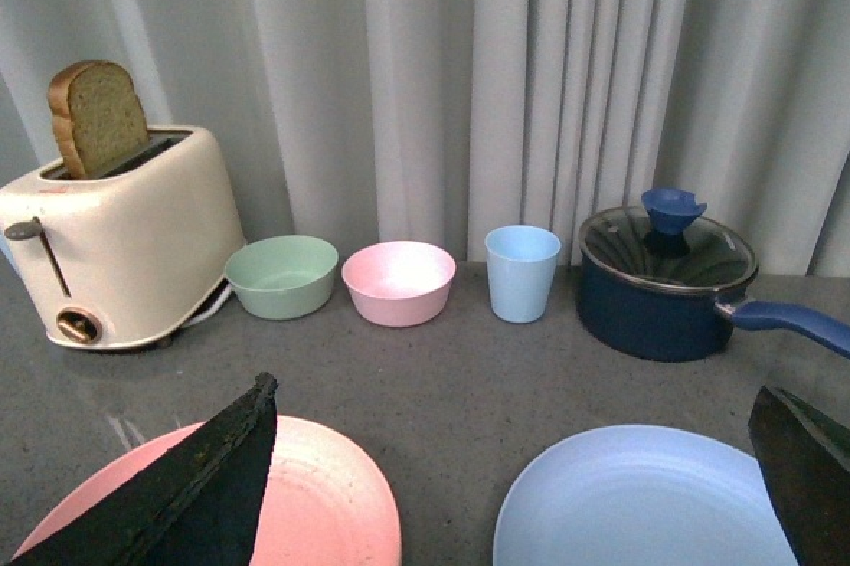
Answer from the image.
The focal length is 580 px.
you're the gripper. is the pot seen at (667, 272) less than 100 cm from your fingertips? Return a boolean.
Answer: True
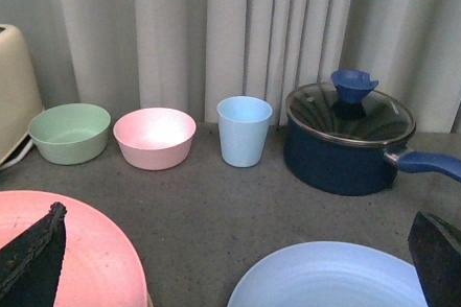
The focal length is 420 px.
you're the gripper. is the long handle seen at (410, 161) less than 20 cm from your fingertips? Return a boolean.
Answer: False
